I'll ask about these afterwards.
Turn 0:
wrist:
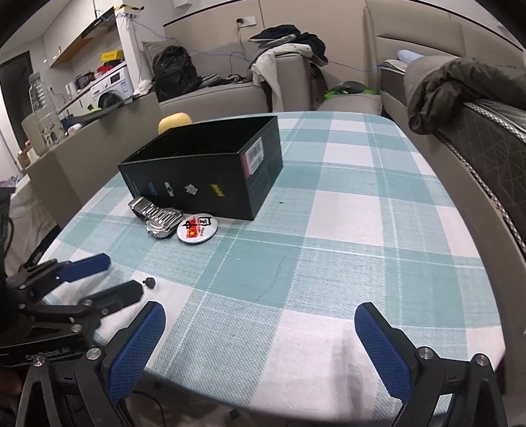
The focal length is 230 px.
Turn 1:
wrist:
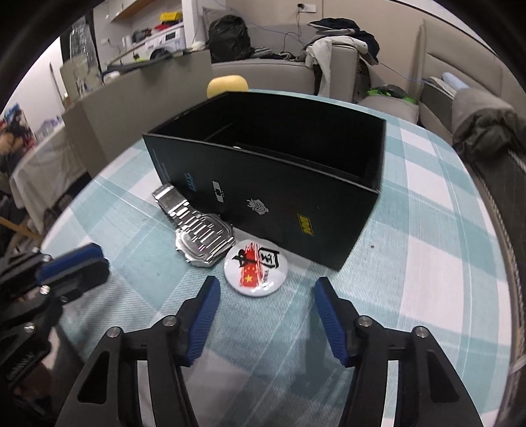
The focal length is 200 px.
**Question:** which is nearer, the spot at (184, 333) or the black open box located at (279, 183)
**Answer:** That would be the spot at (184, 333).

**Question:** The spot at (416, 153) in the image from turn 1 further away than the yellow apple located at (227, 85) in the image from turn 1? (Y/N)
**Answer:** N

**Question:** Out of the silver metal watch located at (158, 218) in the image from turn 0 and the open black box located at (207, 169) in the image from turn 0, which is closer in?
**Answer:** I'd say the open black box.

